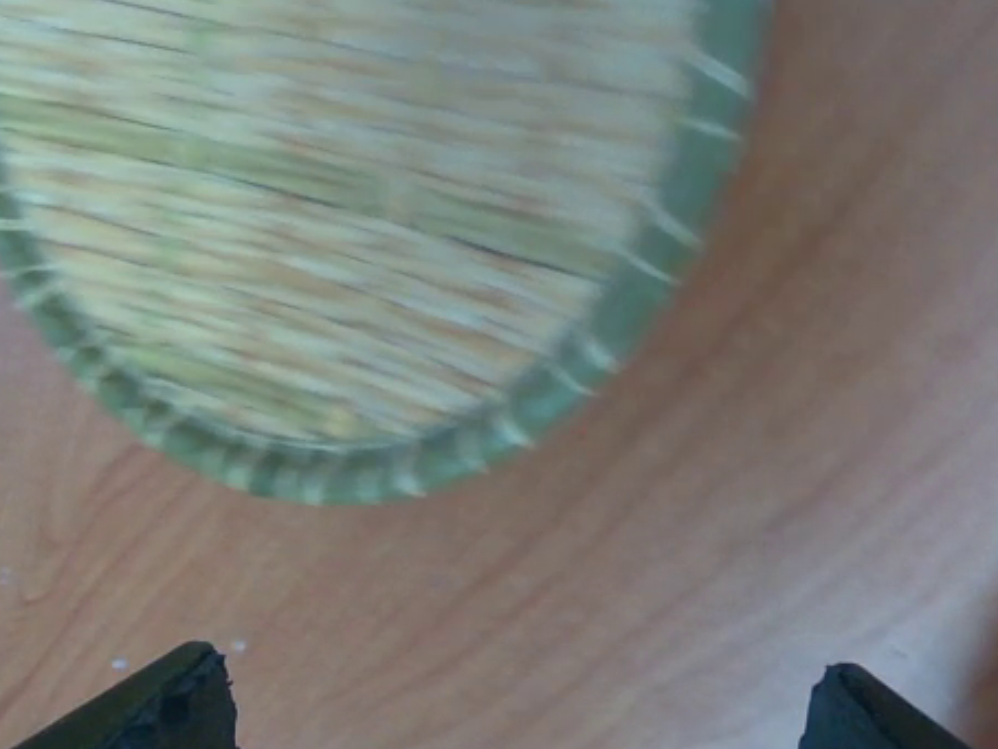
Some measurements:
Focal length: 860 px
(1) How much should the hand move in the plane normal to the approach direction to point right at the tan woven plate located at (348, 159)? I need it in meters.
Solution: left 0.036 m, up 0.036 m
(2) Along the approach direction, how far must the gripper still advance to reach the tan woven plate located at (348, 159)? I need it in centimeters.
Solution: roughly 10.0 cm
